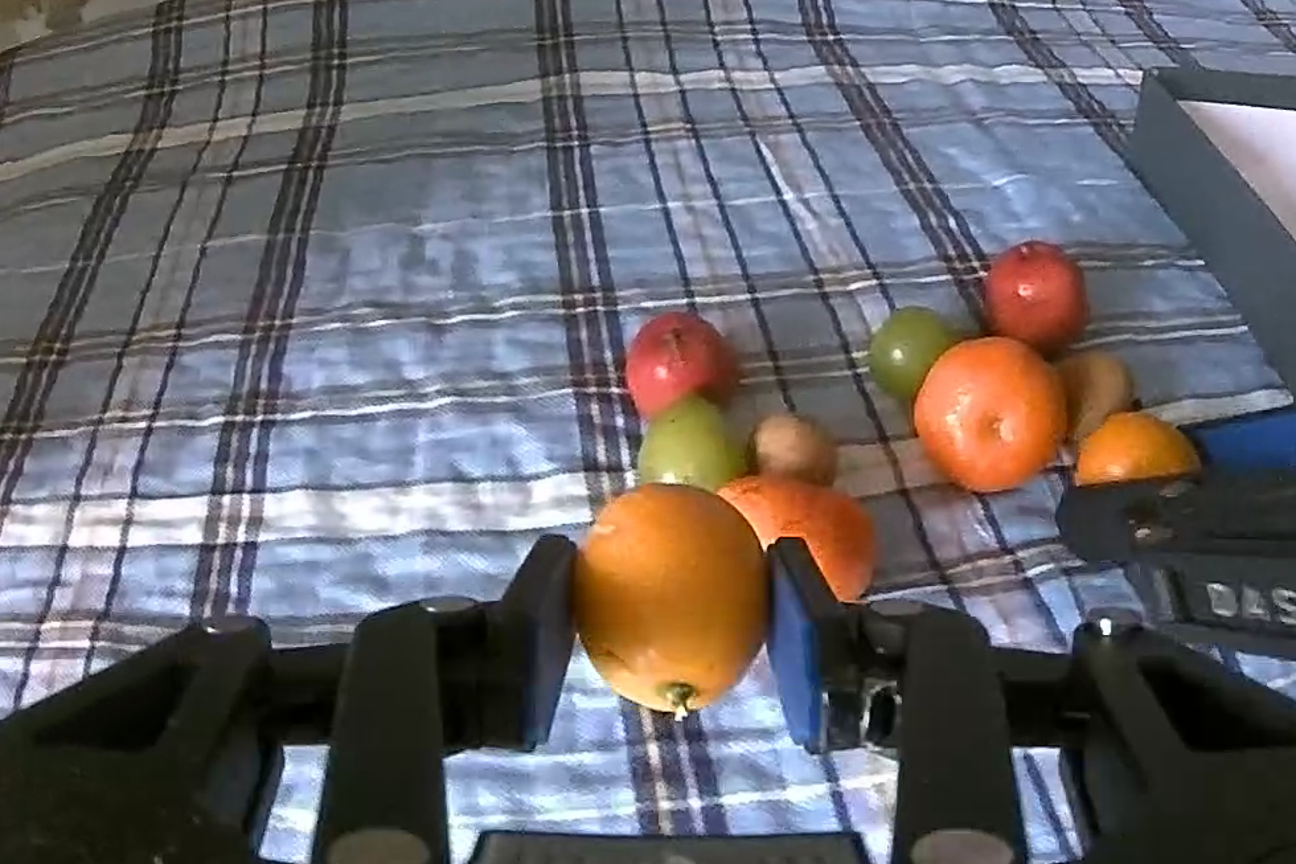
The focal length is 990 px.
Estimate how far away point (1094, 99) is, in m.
0.415
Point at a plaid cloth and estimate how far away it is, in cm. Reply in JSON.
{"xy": [274, 285], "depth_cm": 31.9}
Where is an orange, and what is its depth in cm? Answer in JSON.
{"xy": [671, 596], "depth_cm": 13.1}
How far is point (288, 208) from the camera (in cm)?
35.2
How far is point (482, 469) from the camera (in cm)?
26.0
